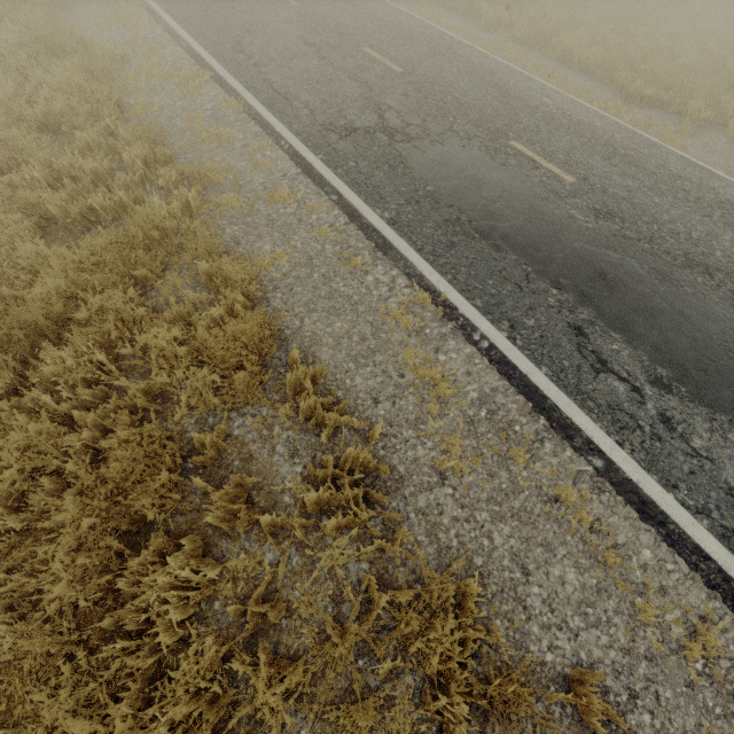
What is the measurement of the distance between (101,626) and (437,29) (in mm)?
15072

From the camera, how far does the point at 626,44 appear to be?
36.4ft

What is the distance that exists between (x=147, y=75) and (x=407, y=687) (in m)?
10.9

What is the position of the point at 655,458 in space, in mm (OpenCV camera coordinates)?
(2843, 899, 3617)

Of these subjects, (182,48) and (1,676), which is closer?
(1,676)

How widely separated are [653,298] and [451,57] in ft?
28.0

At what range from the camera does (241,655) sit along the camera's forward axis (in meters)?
2.56

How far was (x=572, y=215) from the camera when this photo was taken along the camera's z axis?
5750mm

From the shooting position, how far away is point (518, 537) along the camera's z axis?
324 cm

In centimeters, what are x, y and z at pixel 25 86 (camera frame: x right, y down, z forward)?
(-568, -467, 611)

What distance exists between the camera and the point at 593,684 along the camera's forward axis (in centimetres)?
251

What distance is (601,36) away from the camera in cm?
1152

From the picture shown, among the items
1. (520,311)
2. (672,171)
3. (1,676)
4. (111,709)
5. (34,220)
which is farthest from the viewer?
(672,171)

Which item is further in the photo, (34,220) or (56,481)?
(34,220)

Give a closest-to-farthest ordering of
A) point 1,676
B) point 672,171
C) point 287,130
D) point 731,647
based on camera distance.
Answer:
point 1,676
point 731,647
point 287,130
point 672,171

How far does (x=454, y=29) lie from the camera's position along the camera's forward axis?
11.4 meters

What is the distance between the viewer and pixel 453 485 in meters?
3.45

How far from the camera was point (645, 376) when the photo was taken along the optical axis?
4.13 metres

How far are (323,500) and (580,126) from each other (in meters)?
9.21

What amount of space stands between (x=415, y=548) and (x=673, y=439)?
2.92m

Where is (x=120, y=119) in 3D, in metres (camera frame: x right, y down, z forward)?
(-4.25, -4.27, 6.34)

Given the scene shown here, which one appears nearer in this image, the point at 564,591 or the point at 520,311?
the point at 564,591

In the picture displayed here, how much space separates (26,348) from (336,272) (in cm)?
335
